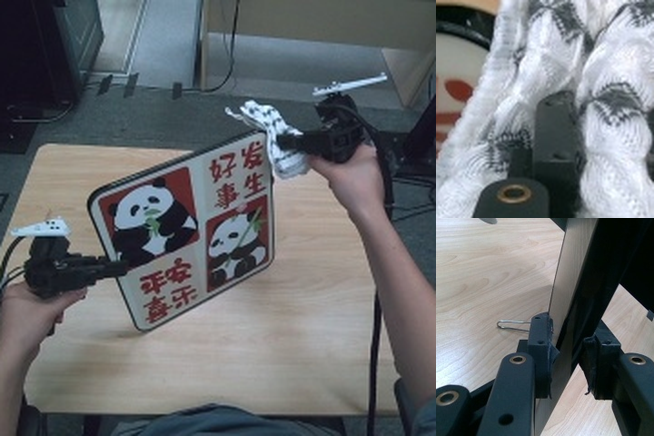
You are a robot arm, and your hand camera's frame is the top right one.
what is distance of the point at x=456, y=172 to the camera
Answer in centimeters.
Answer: 9.6 cm
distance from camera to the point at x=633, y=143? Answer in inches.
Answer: 3.1 in
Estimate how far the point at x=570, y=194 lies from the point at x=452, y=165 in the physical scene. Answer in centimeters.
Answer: 3.1 cm
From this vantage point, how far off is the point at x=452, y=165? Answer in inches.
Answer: 3.8 in
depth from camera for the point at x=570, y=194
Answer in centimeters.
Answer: 8.0 cm
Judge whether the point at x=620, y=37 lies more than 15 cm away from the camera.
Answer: no
